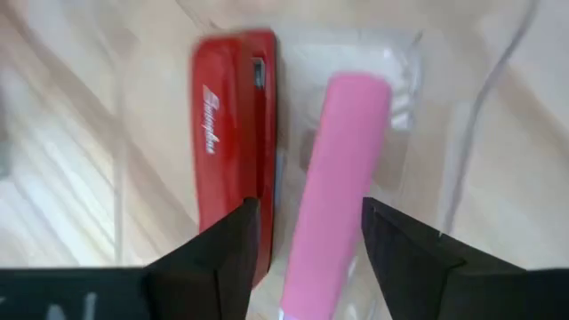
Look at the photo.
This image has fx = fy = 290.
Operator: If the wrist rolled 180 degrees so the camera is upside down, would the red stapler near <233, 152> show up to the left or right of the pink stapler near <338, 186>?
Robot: right
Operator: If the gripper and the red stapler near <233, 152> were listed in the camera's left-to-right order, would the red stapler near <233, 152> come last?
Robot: no
